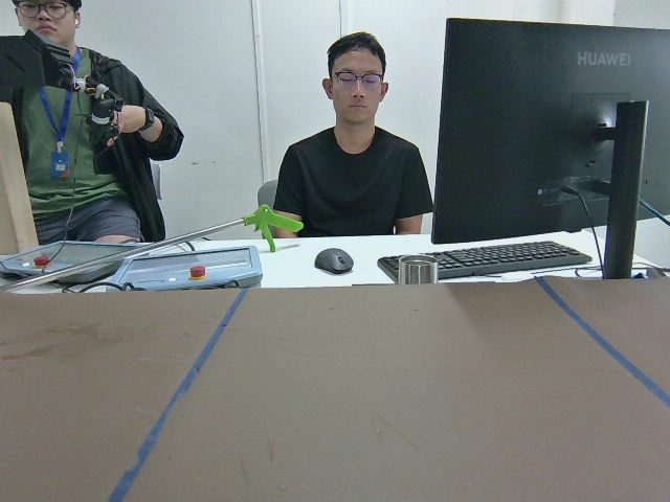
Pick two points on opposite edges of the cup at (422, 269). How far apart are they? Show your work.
Actual span ≈ 5.5 cm
Endpoints: (398, 269), (437, 269)
Apparent span = 437 − 398 = 39 px
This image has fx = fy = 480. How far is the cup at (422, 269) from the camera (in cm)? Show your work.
Depth = focal length × actual span ÷ apparent span = 480 × 5.5 ÷ 39 = 67.7 cm
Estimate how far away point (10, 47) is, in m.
1.17
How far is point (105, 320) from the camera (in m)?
0.58
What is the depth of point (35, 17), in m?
1.60
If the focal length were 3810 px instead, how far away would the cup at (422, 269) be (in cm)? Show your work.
Depth = focal length × actual span ÷ apparent span = 3810 × 5.5 ÷ 39 = 537.3 cm
